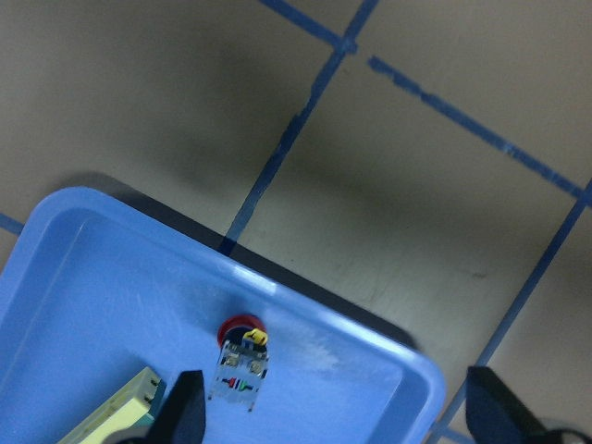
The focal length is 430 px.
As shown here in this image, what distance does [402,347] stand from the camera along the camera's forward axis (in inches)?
11.50

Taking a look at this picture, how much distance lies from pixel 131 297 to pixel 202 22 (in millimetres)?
182

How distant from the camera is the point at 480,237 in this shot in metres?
0.300

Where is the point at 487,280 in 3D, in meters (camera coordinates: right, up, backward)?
(0.134, -0.043, -0.306)

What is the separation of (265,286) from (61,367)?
153 millimetres

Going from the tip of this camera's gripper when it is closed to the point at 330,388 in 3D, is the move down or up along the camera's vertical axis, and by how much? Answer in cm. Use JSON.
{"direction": "down", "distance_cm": 6.3}

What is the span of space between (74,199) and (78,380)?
5.22 inches

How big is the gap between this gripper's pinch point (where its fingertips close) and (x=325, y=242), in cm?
13.8

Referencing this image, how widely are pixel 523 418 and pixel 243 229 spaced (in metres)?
0.204

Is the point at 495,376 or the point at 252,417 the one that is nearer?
the point at 495,376

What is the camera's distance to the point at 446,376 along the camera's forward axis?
1.042 feet

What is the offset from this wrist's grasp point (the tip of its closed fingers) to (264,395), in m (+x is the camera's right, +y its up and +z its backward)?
(-0.038, -0.066, -0.145)

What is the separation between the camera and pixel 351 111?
27.7cm

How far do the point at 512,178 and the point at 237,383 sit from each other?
0.232 meters

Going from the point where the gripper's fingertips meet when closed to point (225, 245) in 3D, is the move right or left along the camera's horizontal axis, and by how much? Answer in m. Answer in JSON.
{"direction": "left", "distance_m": 0.062}

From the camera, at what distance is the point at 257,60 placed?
26.7cm

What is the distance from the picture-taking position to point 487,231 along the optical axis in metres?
0.300

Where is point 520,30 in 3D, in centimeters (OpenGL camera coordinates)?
(14.2, 12.3, -27.5)

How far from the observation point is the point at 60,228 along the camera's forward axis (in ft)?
0.834

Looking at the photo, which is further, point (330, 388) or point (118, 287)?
point (330, 388)

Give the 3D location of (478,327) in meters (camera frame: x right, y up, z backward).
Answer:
(0.130, -0.078, -0.312)

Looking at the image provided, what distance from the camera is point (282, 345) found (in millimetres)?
300

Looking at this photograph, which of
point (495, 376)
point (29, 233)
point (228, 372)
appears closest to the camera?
point (495, 376)

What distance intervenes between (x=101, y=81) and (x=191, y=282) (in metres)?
0.138

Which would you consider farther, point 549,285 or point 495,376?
point 549,285

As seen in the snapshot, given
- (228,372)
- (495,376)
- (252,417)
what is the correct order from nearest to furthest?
(495,376), (228,372), (252,417)

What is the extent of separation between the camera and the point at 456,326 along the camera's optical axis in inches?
12.22
